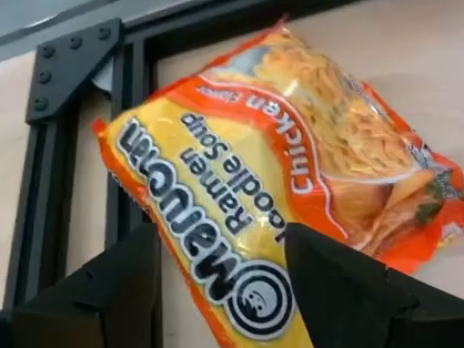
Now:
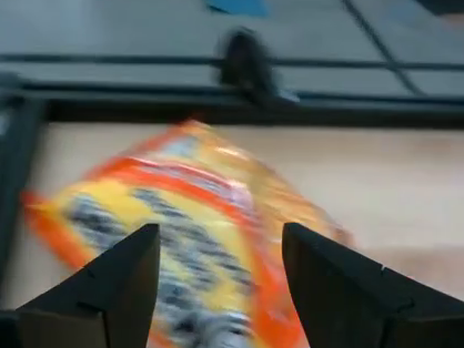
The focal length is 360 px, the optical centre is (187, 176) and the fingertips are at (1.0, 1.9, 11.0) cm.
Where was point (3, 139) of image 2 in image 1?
[112, 93]
